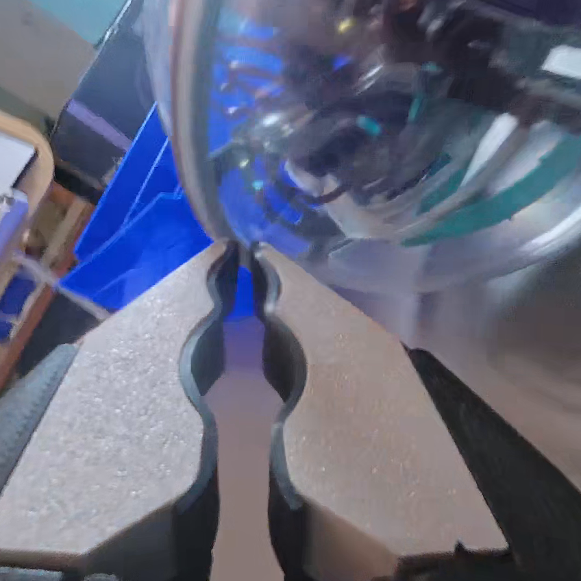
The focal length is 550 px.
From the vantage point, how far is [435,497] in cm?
7.2

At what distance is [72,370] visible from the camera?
3.47 inches

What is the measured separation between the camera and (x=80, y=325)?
1.65m

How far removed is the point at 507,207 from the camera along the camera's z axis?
15.4 centimetres

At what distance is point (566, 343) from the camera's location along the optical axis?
17.2cm

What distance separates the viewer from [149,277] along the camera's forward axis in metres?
0.34
